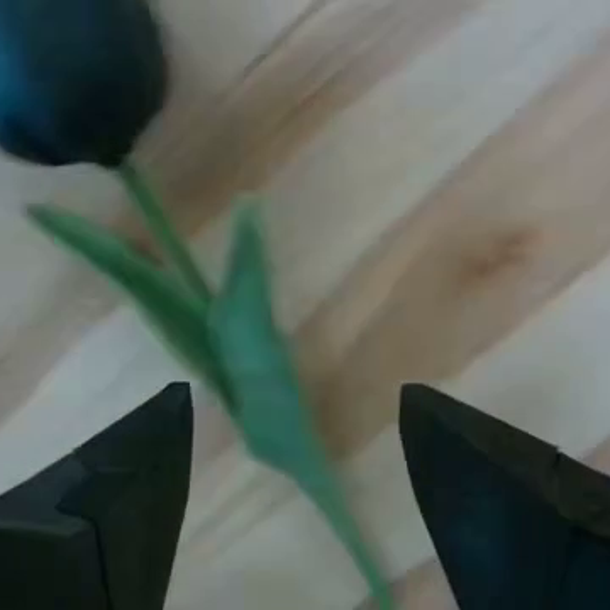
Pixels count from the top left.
### Which way must you shift to be aligned with the dark purple tulip near (x=58, y=60): left or right?
Confirmed: left.

